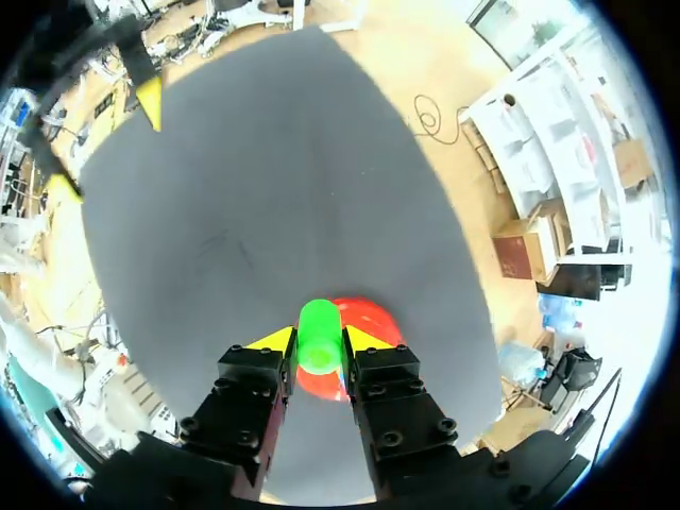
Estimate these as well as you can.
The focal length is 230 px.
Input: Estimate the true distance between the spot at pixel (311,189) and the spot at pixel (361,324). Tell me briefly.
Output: About 21.1 centimeters apart.
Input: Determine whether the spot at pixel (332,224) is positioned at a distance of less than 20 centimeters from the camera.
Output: no
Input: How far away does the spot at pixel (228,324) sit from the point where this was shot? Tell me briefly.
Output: It's roughly 31.0 centimeters from the lens.
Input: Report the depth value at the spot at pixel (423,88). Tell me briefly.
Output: Looks like 115.0 centimeters.
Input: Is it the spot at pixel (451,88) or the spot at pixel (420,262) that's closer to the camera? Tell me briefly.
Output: I'd say the spot at pixel (420,262).
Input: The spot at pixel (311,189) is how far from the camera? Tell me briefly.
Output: Around 32.5 centimeters.
